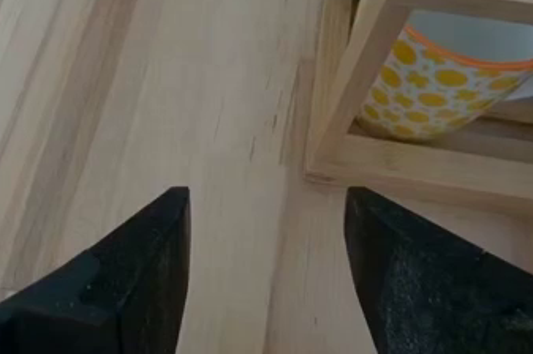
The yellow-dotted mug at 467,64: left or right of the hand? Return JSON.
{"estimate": "right"}
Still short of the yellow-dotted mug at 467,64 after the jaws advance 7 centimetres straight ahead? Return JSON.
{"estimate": true}
